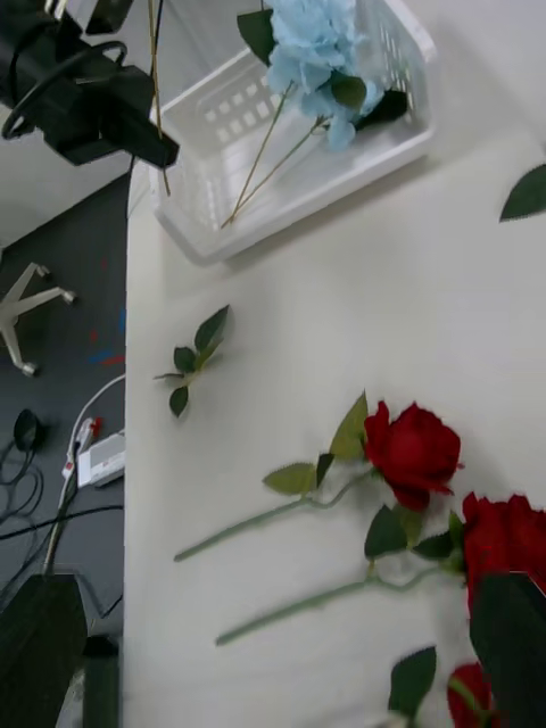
The z-distance from the camera to the spot at (197,93) is 67 centimetres.
When the spot at (211,627) and the spot at (99,587) are compared by camera distance, the farther is the spot at (99,587).
The spot at (155,449) sits 56 centimetres from the camera.
The spot at (117,439) has a depth from the camera of 157 centimetres.
The depth at the spot at (410,379) is 44 centimetres.
The actual distance between the spot at (155,449) and the spot at (511,688) is close to 52 centimetres.
Seen from the camera, the spot at (511,688) lies at a depth of 8 centimetres.
